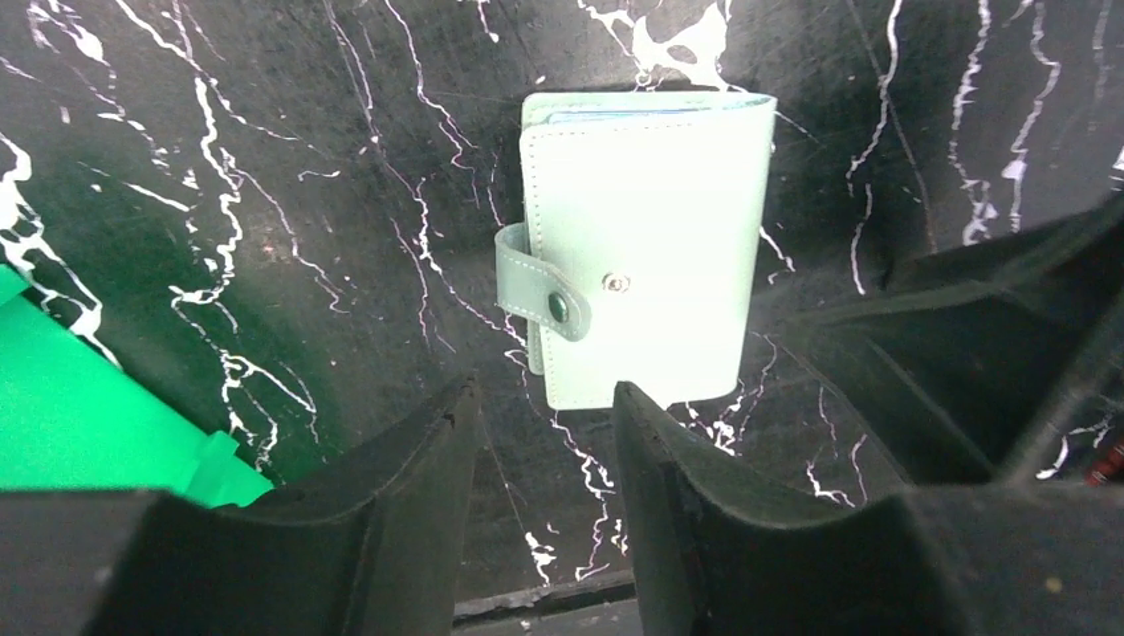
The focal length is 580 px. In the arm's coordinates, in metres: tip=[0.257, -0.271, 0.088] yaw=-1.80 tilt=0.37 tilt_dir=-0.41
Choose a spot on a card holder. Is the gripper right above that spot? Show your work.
Card holder: at (630, 252)
Going straight down, the gripper lands at: (536, 329)
Gap right in the image ≈ 0.030 m
Gap up in the image ≈ 0.019 m
Image right, in the arm's axes = (cos(yaw), sin(yaw)) = (cos(-1.80), sin(-1.80)) = (-0.227, -0.974)
Image up, in the arm's axes = (-sin(yaw), cos(yaw)) = (0.974, -0.227)
Move = gap right · image right + gap up · image up = 0.030 · (-0.227, -0.974) + 0.019 · (0.974, -0.227) = (0.012, -0.034) m
Goal = tip + move = (0.257, -0.271) + (0.012, -0.034) = (0.269, -0.305) m
Distance to move = √(0.012² + (-0.034)²) = 0.036 m
Lined up (within 0.02 m)? 0.036 ≥ 0.02, so no
